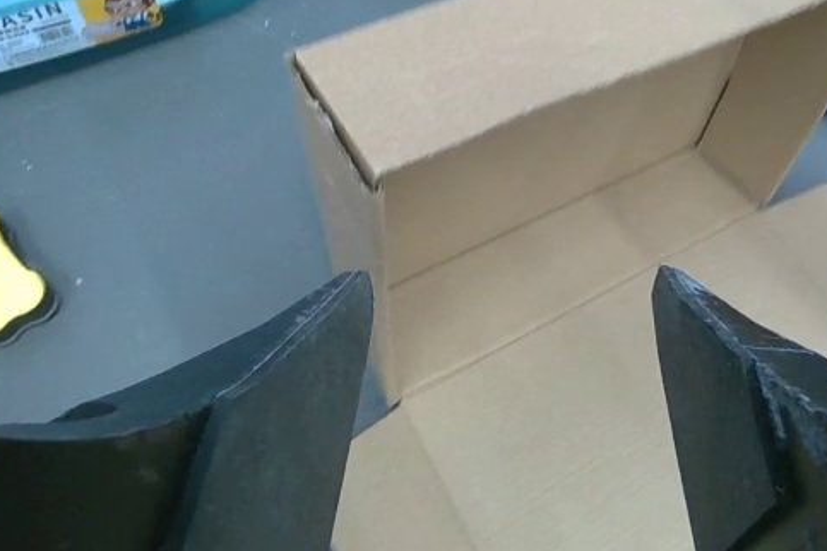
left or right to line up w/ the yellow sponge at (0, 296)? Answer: left
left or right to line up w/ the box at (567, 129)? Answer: right
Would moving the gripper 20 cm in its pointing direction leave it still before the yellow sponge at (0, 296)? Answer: no
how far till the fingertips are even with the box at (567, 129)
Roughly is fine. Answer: about 6 in
